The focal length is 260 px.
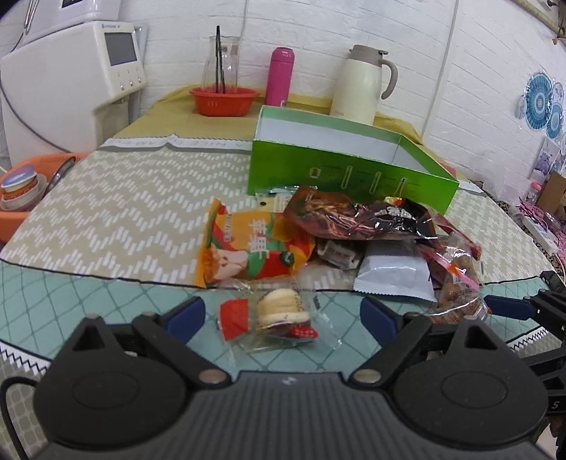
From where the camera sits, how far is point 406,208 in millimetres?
247

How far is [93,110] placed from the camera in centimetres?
43.4

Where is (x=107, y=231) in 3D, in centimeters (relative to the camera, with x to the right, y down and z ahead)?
(-17.8, -0.3, 21.0)

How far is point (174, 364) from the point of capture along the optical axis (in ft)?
0.20

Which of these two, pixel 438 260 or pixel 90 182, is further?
pixel 90 182

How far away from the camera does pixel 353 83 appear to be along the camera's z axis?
61.5 cm

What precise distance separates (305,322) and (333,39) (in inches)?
30.90

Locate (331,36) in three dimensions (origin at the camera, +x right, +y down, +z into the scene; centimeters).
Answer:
(11.6, -58.0, 60.5)

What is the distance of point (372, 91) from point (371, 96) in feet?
0.04

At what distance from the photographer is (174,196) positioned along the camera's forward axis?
27.4 centimetres

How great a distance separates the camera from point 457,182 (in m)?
0.30

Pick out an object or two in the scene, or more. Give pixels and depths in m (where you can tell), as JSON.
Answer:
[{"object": "cream thermos jug", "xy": [364, 84], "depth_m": 0.606}, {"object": "red bowl", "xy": [225, 100], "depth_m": 0.542}, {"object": "open green box", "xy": [340, 176], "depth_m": 0.292}, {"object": "pink bottle", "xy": [279, 75], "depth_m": 0.600}, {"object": "white sachet", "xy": [393, 276], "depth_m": 0.209}, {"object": "clear-wrapped biscuit packet", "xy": [276, 315]}]

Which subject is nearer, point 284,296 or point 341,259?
point 284,296

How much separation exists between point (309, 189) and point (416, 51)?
0.76 metres

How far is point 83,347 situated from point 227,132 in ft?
1.60

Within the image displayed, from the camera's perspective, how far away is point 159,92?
2.098 ft

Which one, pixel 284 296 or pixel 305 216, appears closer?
pixel 284 296

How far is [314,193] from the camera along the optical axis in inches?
10.72
